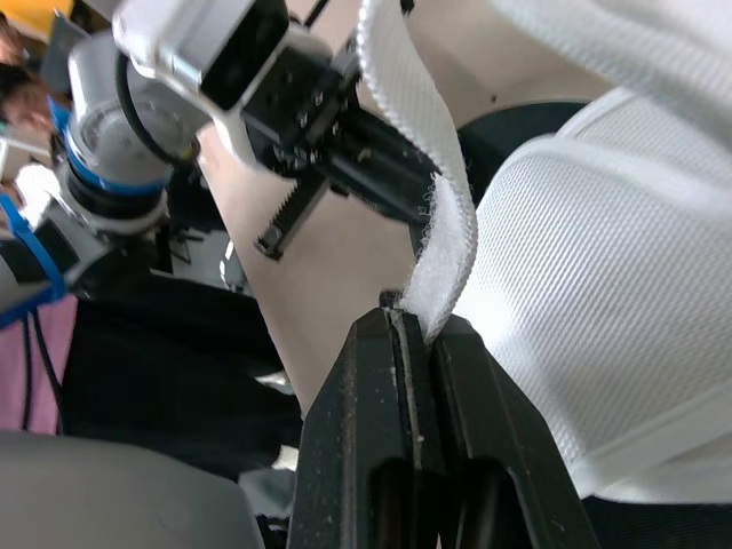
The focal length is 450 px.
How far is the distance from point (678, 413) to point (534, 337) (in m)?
0.036

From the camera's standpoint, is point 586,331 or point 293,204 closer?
point 586,331

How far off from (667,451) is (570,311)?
3.6cm

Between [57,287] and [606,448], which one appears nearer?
[606,448]

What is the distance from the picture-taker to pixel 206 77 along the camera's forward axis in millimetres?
141

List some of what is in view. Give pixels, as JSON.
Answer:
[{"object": "white strap", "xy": [450, 235]}]

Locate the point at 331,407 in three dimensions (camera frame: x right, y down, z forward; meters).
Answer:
(-0.005, 0.019, 0.064)

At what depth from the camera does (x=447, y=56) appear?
0.683ft

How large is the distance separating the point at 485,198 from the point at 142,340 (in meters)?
0.813

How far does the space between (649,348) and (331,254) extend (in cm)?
16.2

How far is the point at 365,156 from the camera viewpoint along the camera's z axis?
16.6 centimetres

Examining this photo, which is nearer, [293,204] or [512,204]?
[512,204]

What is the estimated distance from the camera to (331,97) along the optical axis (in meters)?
0.159

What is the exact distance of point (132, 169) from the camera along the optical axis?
0.241m

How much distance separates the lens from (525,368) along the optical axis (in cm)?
11.9

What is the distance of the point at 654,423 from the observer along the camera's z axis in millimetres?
94

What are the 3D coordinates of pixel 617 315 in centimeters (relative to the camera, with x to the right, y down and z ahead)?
(5.8, 0.9, 10.4)

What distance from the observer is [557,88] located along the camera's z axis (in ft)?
0.536
